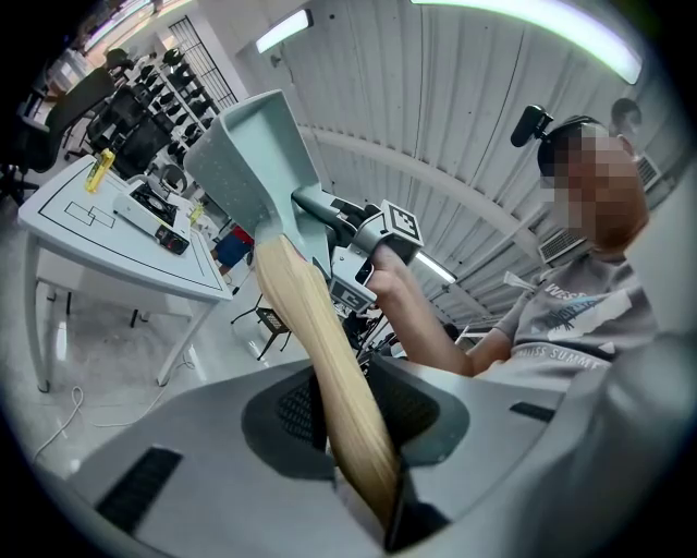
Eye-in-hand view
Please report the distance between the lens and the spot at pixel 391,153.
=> about 176.9cm
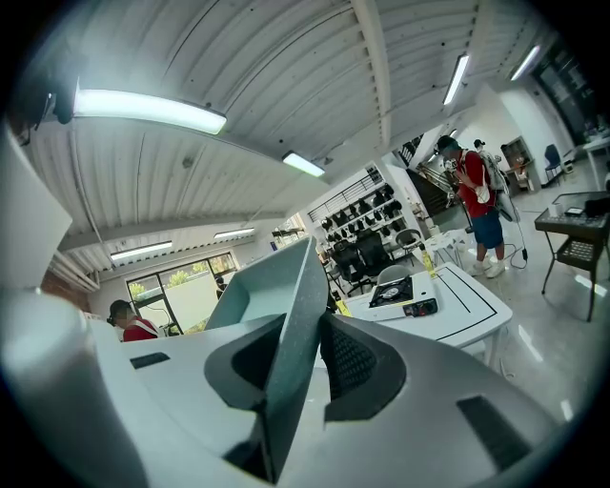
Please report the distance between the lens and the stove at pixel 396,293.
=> about 60.5cm
